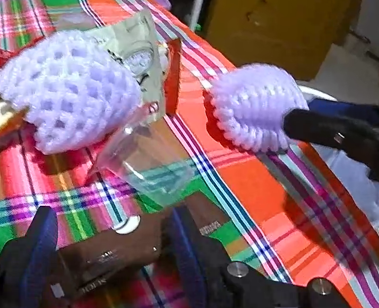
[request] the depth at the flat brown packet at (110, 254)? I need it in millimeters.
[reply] 115 millimeters
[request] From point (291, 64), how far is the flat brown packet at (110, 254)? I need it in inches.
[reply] 61.0 inches
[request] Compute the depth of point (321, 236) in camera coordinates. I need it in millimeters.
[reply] 171 millimeters
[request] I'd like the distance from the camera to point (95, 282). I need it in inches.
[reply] 4.2 inches
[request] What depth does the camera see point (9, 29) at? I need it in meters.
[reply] 0.228 meters
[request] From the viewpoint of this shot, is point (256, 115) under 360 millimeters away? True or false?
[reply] true
